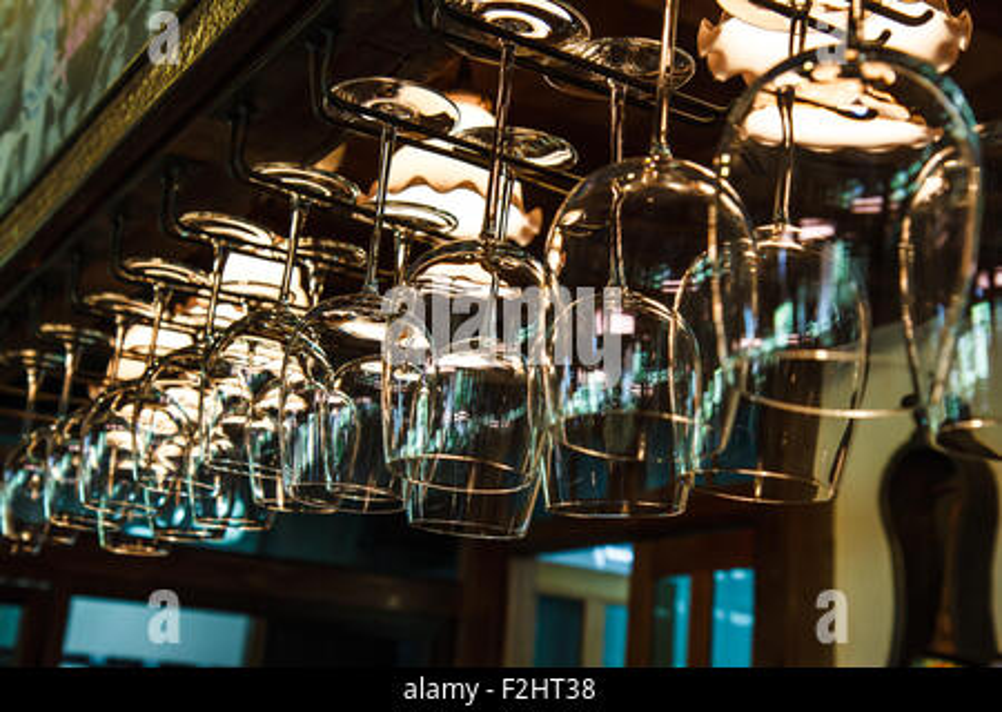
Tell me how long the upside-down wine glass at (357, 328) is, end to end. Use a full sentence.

The longest visible dimension of the upside-down wine glass at (357, 328) is 0.194m.

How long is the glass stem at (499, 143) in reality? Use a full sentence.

A ruler laid along the glass stem at (499, 143) would read about 0.087m.

